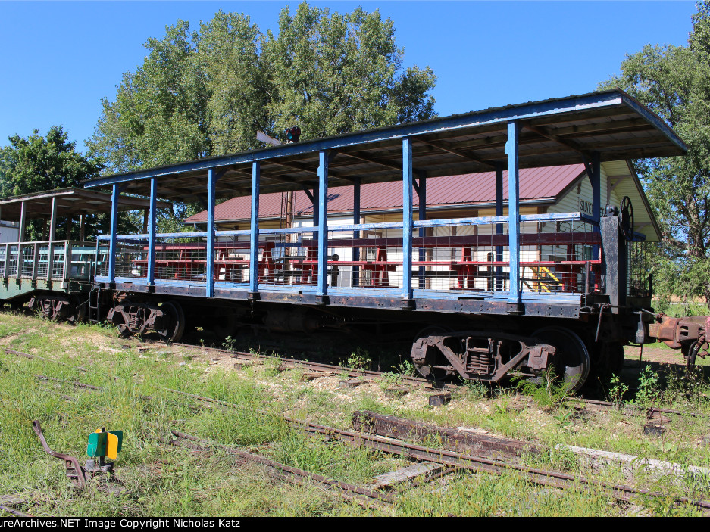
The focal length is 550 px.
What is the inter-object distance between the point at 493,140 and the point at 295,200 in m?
15.7

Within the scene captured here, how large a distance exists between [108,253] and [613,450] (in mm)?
11574

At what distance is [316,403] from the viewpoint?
22.7 feet

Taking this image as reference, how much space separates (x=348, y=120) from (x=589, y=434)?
95.6ft

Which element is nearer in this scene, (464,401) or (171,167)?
(464,401)

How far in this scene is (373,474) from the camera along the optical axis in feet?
14.9

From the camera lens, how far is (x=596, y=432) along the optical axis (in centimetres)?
558

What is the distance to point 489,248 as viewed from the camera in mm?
12355

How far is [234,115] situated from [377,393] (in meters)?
31.1

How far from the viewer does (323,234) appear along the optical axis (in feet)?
28.6

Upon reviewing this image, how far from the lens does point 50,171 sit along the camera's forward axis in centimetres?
2759

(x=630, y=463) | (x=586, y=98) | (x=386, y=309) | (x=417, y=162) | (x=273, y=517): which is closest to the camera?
(x=273, y=517)

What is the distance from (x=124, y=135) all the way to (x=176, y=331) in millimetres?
38193

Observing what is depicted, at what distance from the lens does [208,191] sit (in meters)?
10.5

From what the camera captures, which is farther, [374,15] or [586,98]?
[374,15]

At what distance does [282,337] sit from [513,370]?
675cm

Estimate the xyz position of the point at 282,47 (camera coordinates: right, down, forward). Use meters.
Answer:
(-4.73, -14.23, 35.63)

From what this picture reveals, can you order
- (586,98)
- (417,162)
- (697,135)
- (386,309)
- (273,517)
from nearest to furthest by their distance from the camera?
(273,517) < (586,98) < (386,309) < (417,162) < (697,135)

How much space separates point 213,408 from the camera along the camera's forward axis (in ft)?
20.0

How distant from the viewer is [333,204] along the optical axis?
21.4 metres

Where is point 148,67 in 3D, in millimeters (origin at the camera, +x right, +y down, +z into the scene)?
(-15927, -15286, 42151)

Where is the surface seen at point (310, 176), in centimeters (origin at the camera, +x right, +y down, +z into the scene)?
(-97, -194, 1189)

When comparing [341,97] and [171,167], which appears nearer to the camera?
[171,167]
